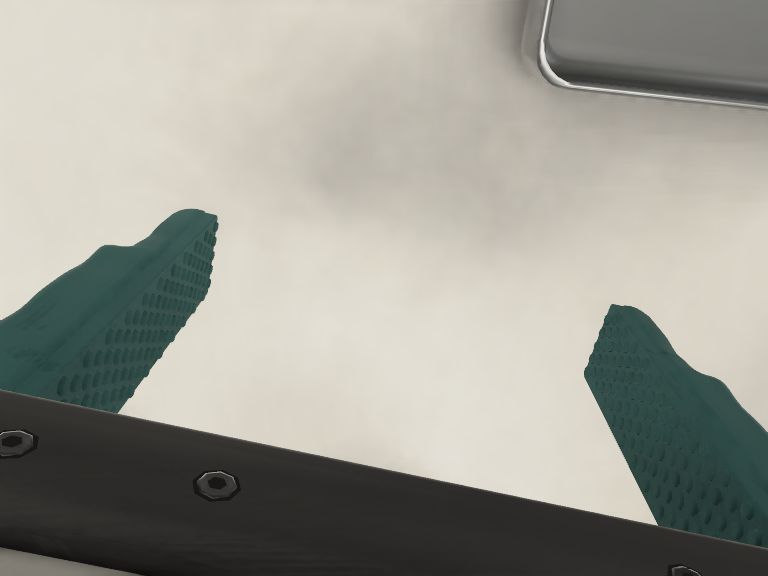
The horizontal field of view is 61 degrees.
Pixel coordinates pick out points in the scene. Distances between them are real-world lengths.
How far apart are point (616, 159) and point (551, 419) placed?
117 millimetres

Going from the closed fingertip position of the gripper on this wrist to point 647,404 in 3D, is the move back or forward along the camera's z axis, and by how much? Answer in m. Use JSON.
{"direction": "back", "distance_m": 0.035}

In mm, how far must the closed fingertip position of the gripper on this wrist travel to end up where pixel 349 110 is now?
95

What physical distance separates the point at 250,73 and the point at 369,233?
2.96 inches

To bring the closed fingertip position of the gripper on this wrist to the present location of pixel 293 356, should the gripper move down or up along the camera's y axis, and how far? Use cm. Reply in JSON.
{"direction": "down", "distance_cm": 2.7}

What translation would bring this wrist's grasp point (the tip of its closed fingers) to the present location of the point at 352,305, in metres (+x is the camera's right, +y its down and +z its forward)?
(-0.020, 0.005, 0.091)

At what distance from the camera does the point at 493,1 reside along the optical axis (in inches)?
9.12

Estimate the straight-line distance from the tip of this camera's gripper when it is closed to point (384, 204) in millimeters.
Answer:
83

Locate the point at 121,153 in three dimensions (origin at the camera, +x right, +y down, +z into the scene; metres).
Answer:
(-0.102, -0.052, 0.256)

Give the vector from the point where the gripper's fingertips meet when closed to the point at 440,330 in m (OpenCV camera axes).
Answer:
(0.017, 0.015, 0.094)

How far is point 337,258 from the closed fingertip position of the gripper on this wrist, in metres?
0.09

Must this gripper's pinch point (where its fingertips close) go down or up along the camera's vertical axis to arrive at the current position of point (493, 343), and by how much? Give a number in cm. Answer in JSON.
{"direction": "down", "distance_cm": 2.1}

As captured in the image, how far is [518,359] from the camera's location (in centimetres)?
28.3

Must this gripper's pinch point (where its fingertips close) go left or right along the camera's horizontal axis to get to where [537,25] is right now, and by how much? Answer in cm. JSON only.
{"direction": "right", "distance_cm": 4.1}

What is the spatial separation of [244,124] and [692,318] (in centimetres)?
19.7

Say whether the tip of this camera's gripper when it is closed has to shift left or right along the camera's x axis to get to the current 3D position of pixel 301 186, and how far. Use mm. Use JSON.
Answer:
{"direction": "left", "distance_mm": 39}

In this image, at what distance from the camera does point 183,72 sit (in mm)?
244

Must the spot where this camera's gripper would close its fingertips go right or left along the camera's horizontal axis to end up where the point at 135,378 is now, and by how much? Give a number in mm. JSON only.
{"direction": "left", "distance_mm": 58}

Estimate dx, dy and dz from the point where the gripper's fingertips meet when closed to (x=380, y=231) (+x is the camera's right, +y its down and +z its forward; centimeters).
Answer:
(-0.8, -2.5, 7.8)

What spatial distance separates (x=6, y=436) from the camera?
0.217 feet
